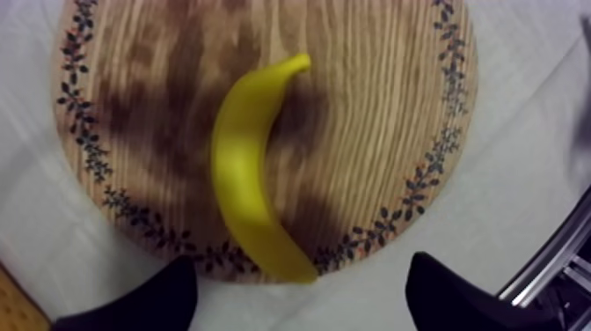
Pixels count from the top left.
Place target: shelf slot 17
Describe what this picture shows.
A yellow banana, possibly a toy, lies on a wooden board with a leafy patterned border, on a pale cloth, with dark gripper fingers at the bottom edge.
Work out how far the wooden board at [378, 106] is from the camera's viewpoint. Use millimeters. Just the number.
240
Is the camera more than 80 mm away from the banana at [242, 176]?
Yes
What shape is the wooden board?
The wooden board is round.
Looking at this photo, is the spot at [245, 202] or the spot at [483, 245] farther from where the picture was taken?
spot at [483, 245]
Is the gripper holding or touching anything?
No, the gripper's fingers are open and holding nothing.
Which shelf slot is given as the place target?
The place target is shelf slot 17.
